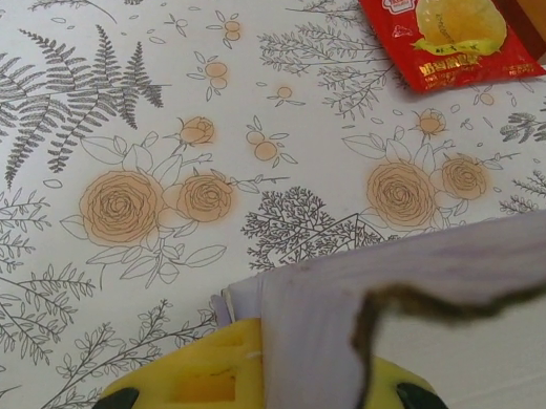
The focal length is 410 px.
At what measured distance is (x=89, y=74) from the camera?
0.740ft

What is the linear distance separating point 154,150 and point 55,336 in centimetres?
9.9

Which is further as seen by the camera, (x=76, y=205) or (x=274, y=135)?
(x=274, y=135)

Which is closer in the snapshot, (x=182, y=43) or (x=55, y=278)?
(x=55, y=278)

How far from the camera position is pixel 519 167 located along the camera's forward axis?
0.246 m

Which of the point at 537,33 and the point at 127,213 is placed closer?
the point at 127,213

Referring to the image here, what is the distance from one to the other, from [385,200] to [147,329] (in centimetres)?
13.7

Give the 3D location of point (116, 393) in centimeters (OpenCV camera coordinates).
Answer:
(-2.4, 2.9, 6.3)

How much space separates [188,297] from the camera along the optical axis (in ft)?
0.617

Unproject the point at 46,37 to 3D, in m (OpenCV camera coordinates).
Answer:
(-0.133, -0.099, 0.231)

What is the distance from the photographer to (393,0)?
261 millimetres

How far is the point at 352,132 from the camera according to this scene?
9.35 inches

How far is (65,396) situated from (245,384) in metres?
0.137

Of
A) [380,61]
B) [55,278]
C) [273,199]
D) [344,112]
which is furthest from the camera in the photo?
[380,61]

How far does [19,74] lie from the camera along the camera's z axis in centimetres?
21.9

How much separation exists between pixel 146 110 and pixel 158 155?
3.0cm

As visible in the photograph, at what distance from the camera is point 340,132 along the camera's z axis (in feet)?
0.775

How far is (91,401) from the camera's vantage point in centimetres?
16.7

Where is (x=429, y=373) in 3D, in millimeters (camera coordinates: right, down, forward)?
(70, 76, 187)

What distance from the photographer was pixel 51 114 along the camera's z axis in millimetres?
213

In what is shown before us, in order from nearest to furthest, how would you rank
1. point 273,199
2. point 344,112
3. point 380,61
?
1. point 273,199
2. point 344,112
3. point 380,61

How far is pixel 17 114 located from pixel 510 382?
279mm

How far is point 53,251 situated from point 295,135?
0.450 ft
